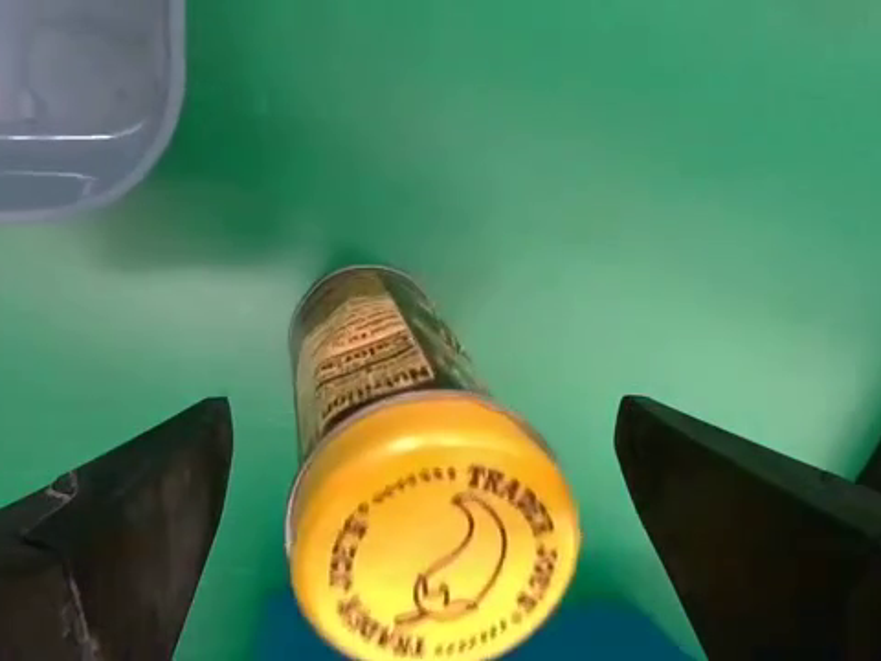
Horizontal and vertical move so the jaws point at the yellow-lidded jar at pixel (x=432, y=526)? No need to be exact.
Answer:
Left by 3 millimeters, then down by 5 millimeters
